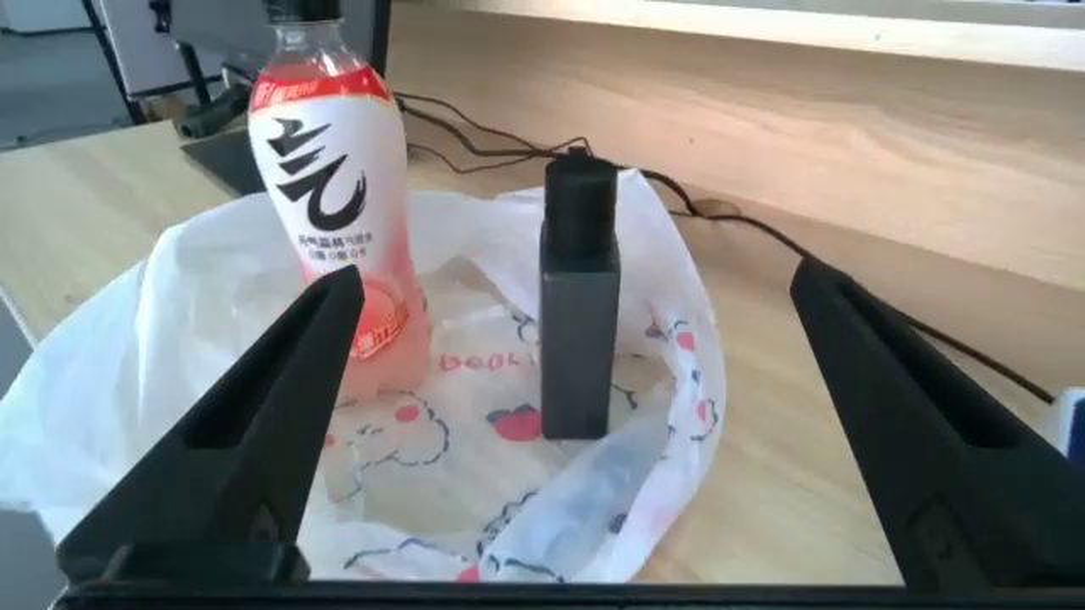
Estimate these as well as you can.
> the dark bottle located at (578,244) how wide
1.3 inches.
